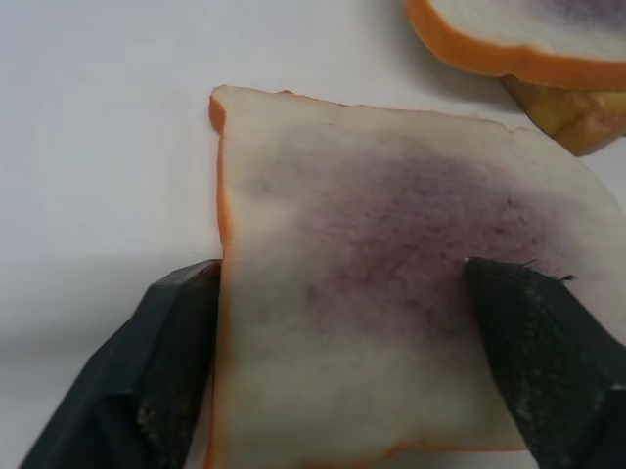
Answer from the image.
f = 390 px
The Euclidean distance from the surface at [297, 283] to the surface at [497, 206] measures 7 cm.
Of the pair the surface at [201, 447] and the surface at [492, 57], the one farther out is the surface at [492, 57].
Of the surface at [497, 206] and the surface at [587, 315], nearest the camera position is the surface at [587, 315].
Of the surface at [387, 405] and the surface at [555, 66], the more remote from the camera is the surface at [555, 66].
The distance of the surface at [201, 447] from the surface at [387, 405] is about 4 cm.
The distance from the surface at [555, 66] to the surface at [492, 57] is 2 cm.
